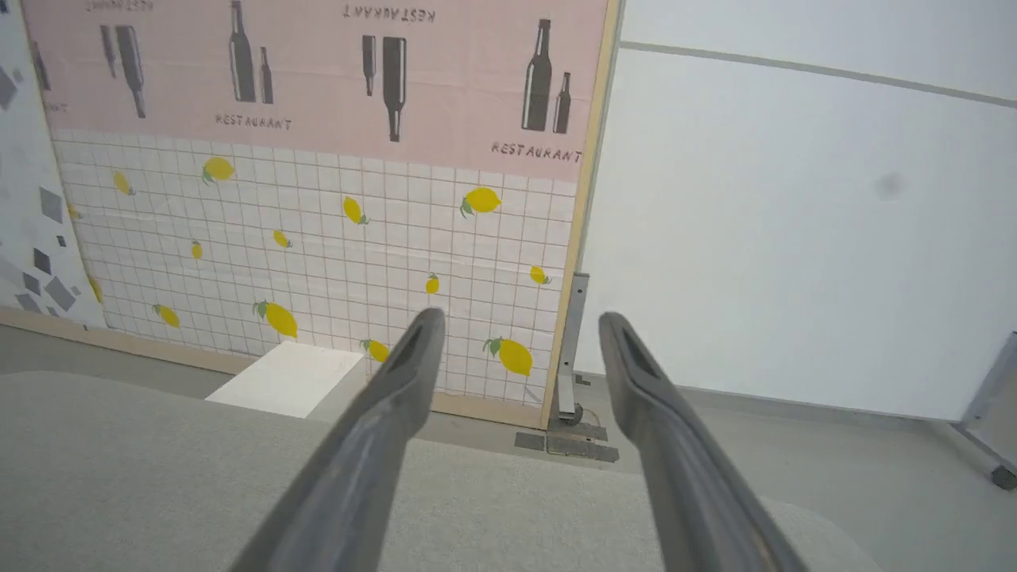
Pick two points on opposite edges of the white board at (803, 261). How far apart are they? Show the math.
Actual span: about 80.0 cm
Opposite edges: (784, 399), (830, 76)
Span in the image = sqrt((830 - 784)^2 + (399 - 76)^2) = 326 px
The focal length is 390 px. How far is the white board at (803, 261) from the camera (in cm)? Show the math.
Distance from the camera = focal length * actual span / span in the image = 390 * 80.0 / 326 = 95.7 cm
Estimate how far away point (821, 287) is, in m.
0.940
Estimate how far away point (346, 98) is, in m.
0.775
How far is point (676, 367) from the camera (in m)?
1.070
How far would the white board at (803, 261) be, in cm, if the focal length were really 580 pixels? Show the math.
Distance from the camera = focal length * actual span / span in the image = 580 * 80.0 / 326 = 142.3 cm
